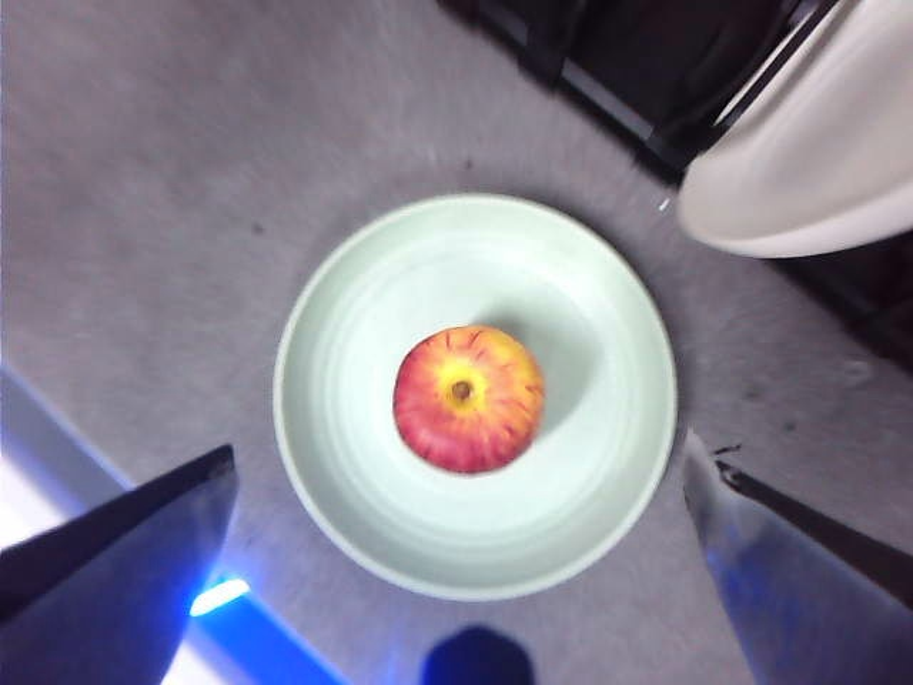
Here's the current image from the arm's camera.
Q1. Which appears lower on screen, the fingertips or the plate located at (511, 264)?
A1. The fingertips

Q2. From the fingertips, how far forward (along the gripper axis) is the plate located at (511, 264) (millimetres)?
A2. 214 millimetres

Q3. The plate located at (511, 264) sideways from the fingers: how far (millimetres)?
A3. 24 millimetres right

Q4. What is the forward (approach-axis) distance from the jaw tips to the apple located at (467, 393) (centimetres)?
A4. 13 centimetres

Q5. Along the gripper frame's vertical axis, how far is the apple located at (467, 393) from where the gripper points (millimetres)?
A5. 48 millimetres down

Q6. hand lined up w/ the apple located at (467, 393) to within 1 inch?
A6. No

